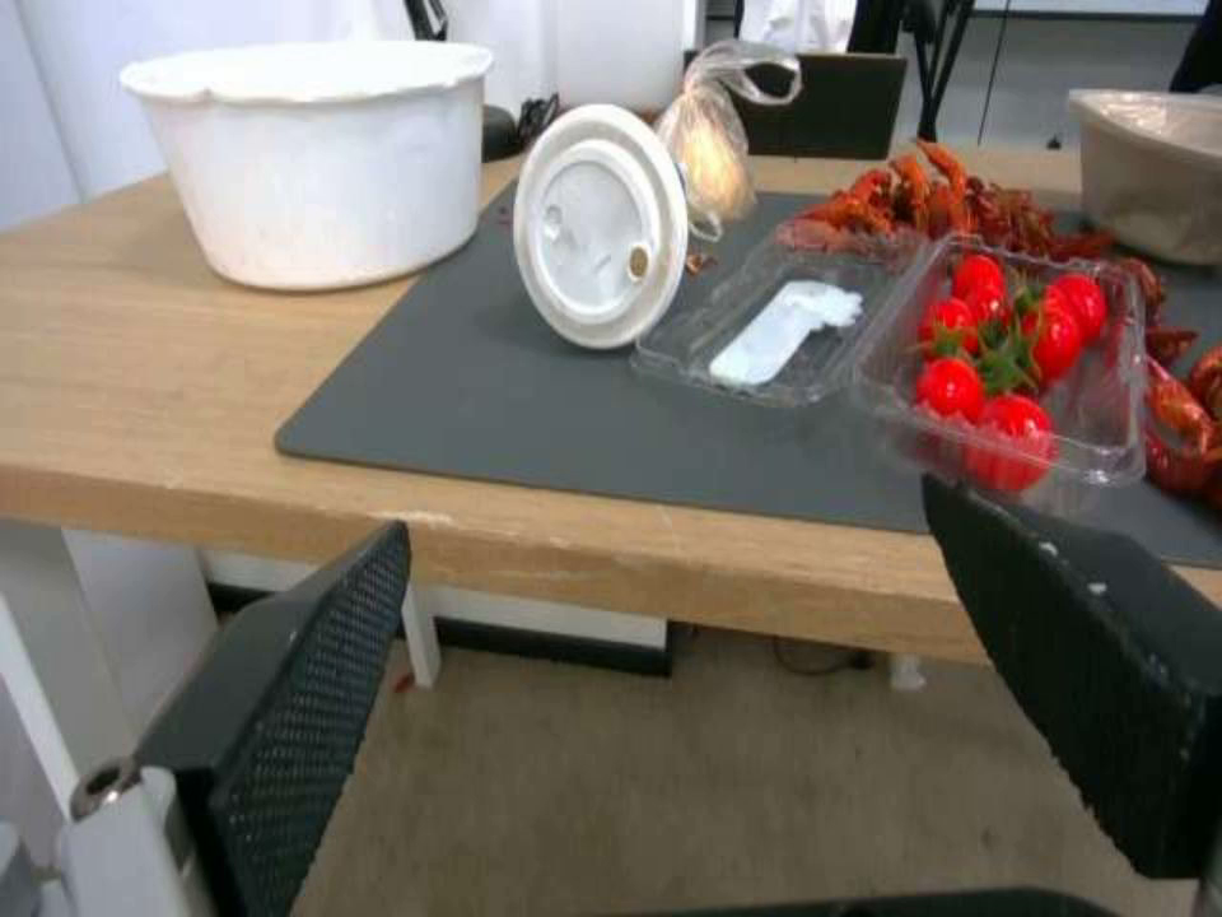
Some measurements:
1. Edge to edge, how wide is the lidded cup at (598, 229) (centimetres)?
8.9 cm
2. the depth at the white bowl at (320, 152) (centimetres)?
34.7 cm or so.
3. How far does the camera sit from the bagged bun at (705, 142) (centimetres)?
It's 47.8 cm away.
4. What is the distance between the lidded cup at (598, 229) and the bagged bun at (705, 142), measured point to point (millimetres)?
217 mm or so.
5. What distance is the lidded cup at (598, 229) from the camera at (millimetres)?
Close to 303 mm.
